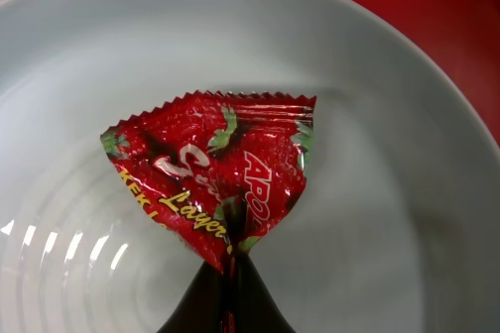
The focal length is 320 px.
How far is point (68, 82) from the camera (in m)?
0.092
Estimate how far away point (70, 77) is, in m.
0.091
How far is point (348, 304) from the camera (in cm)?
9.6
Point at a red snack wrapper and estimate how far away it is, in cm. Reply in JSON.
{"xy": [208, 155], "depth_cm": 9.1}
